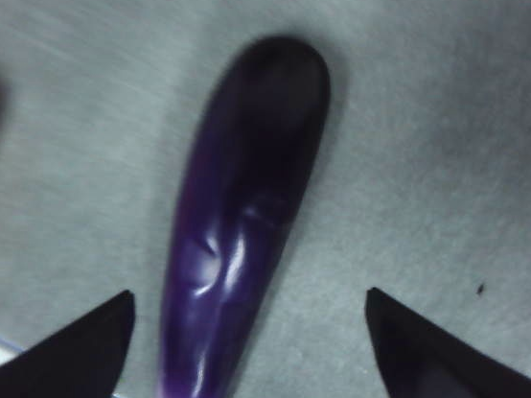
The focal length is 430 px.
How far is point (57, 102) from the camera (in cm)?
20.8
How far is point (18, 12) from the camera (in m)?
0.206
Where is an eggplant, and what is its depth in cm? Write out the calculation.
Position in the image: (254, 152)
Edge pixels: (176, 216), (281, 251)
Span in the image = √((281 - 176)² + (251 - 216)²) = 111 px
Physical span ≈ 4.6 cm
Depth = focal length × physical span / span in the image = 430 × 4.6 / 111 = 17.8 cm
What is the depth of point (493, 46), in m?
0.193
